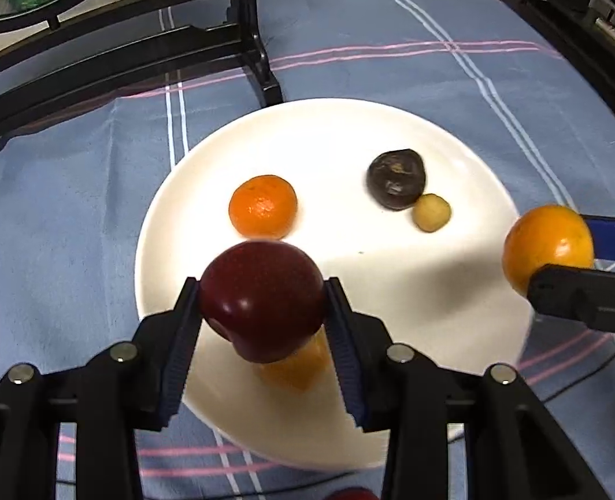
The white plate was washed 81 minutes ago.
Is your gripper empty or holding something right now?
It is holding something between its two fingers.

Estimate how far from the lens the white plate at column 463, row 169 is.
0.246m

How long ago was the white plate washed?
It was washed 81 minutes ago.

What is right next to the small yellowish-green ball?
A dark brown, roundish fruit-like object is right next to it.

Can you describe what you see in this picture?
My black gripper is holding a shiny dark-red fruit over a white plate with several fruit-like items on it, set on a blue striped cloth, while another gripper holds an orange fruit at the right.

